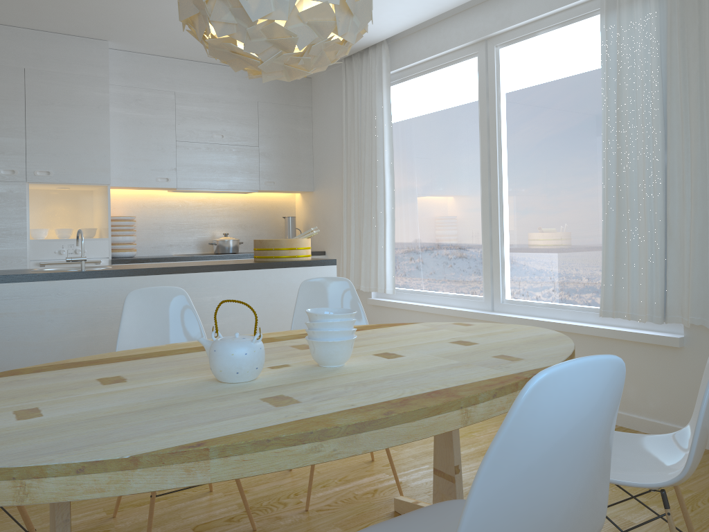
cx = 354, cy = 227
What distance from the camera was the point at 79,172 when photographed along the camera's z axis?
15.7ft

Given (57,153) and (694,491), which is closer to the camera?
(694,491)

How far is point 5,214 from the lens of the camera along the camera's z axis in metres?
4.48

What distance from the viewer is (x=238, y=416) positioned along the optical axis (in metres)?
1.29

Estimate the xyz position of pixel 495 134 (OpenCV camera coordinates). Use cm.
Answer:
(98, -65, 427)

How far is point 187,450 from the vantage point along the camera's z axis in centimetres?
110

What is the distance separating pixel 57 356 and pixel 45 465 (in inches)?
87.0

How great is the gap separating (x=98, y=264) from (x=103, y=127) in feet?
3.60

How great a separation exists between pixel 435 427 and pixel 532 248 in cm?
290

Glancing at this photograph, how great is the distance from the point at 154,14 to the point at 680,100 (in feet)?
11.3

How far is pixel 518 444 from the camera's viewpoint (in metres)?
0.93

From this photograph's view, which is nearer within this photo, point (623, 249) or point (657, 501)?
point (657, 501)

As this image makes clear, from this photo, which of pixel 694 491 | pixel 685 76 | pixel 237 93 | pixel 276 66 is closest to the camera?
pixel 276 66

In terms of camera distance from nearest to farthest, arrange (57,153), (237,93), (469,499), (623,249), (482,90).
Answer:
(469,499) → (623,249) → (482,90) → (57,153) → (237,93)

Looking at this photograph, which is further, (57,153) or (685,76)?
(57,153)

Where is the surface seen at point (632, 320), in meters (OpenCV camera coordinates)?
(1.56, 0.52, 3.44)

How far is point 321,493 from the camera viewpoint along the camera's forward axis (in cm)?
262

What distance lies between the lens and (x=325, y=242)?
6.02 meters

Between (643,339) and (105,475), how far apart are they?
2973 millimetres

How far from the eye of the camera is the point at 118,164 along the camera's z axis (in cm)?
513

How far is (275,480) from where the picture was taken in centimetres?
278

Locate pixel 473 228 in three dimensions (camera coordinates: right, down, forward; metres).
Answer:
(0.88, 0.01, 4.49)

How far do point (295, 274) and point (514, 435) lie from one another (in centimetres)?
293
